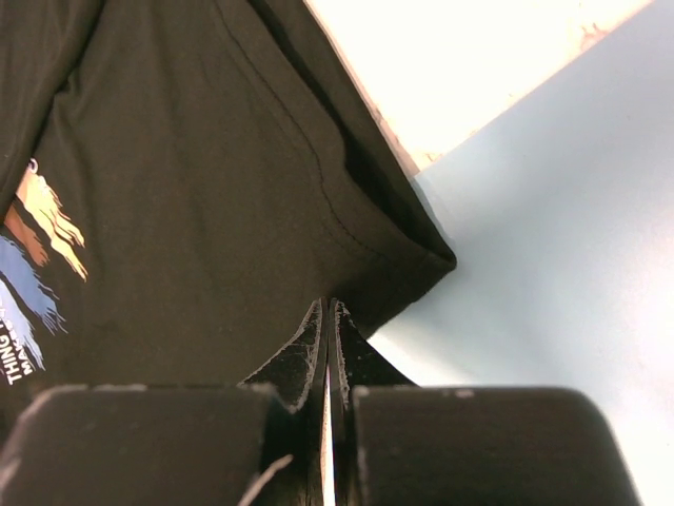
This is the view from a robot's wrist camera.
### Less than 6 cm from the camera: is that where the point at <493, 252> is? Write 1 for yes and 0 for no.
0

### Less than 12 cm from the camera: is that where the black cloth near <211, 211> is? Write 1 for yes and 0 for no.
0

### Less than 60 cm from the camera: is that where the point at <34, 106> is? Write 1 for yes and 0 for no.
1

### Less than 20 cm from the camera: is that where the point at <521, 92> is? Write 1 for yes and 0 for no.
1

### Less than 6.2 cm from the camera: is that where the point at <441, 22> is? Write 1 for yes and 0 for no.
0

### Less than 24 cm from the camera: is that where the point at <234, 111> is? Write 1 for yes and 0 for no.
1

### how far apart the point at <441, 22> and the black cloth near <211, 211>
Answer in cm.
12.6 cm

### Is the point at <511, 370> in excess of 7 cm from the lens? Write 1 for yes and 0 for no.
1

